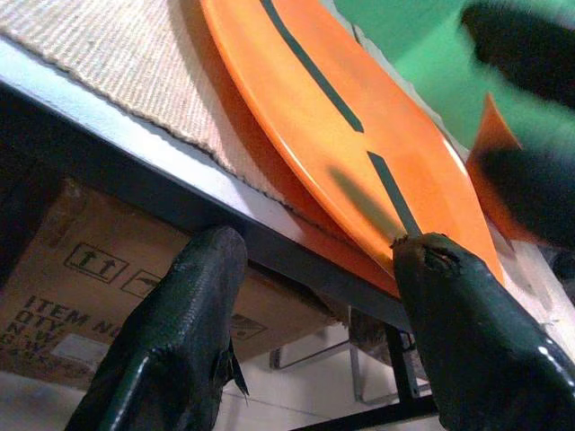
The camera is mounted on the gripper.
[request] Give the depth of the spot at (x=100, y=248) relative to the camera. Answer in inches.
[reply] 13.3 inches
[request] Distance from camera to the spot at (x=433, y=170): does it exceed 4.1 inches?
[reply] yes
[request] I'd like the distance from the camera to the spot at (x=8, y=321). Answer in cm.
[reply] 46.3 centimeters
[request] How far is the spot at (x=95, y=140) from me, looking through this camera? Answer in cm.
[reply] 7.6 centimeters
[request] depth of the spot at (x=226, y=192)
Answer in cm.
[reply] 9.6 centimeters
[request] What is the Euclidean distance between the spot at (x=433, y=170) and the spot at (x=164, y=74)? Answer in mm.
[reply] 175 millimeters
